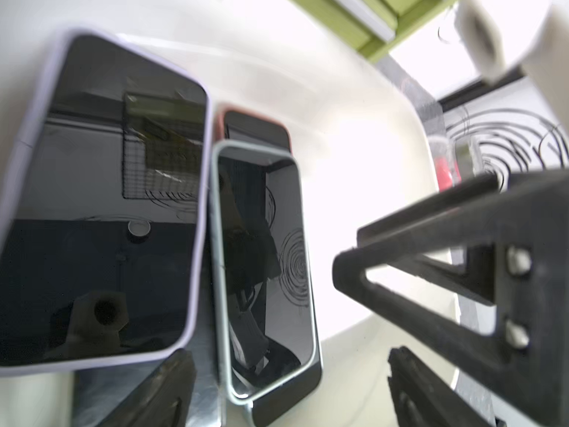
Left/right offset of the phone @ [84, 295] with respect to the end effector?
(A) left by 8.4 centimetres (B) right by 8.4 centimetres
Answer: (A) left by 8.4 centimetres
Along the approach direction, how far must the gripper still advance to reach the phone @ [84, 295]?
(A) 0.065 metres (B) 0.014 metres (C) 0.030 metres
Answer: (B) 0.014 metres
